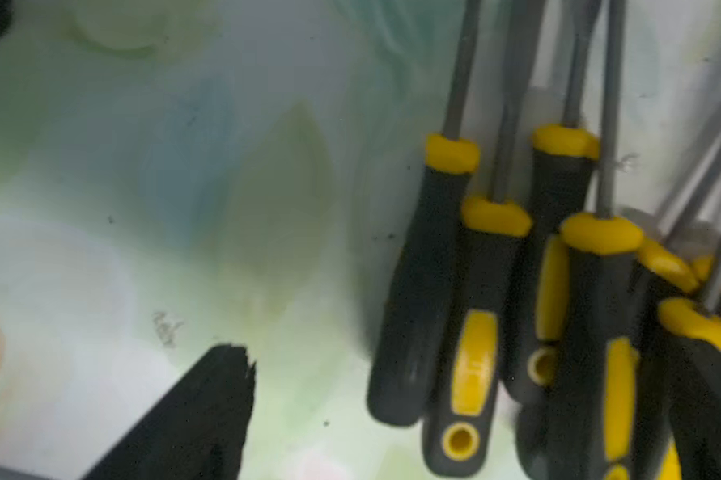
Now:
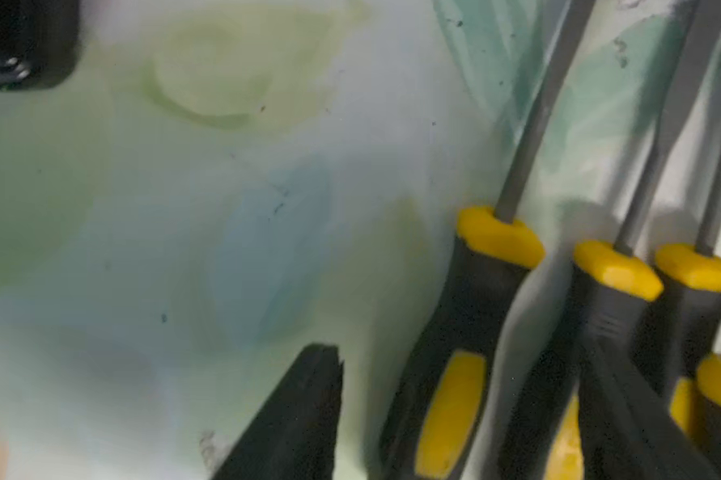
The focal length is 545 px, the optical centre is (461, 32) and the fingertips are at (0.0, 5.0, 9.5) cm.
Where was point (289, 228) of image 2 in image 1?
[202, 138]
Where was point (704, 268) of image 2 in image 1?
[563, 137]
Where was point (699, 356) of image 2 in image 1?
[566, 215]
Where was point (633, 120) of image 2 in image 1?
[493, 18]
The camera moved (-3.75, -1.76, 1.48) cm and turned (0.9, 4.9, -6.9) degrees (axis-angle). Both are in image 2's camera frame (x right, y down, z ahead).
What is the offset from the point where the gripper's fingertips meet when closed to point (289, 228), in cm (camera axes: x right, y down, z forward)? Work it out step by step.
In image 1: (202, 138)
Lens distortion: small
With the camera's turn undone = (202, 138) rotated by (-0.9, -4.9, 6.9) degrees = (129, 116)
Parallax in x = 129 − 289 = -160 px
Pixels from centre = 129 − 461 = -332 px
Depth = (focal length × move right − pixels from centre × move ahead) ÷ parallax = (545 × (-3.75) − (-332) × 1.48) ÷ (-160) = (-2043.75 − (-491.36)) ÷ (-160) = -1552.39 ÷ (-160) = 9.7 cm
Right of the camera ≈ -3.0 cm
Down from the camera ≈ 3.3 cm
Offset = (right, down, depth) − fingertips = (-3.0, 3.3, 9.7) − (0.0, 5.0, 9.5) = (-3.0, -1.7, 0.2) cm
Between the fingers? maybe
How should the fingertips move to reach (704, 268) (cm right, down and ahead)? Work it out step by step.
In image 1: (563, 137)
Lens distortion: small
With the camera's turn undone = (563, 137) rotated by (-0.9, -4.9, 6.9) degrees = (502, 153)
Parallax in x = 502 − 704 = -202 px
Pixels from centre = 502 − 461 = 41 px
Depth = (focal length × move right − pixels from centre × move ahead) ÷ parallax = (545 × (-3.75) − 41 × 1.48) ÷ (-202) = (-2043.75 − 60.68) ÷ (-202) = -2104.43 ÷ (-202) = 10.4 cm
Right of the camera ≈ 4.7 cm
Down from the camera ≈ 4.2 cm
Offset = (right, down, depth) − fingertips = (4.7, 4.2, 10.4) − (0.0, 5.0, 9.5) = (4.7, -0.8, 0.9) cm
Between the fingers? maybe
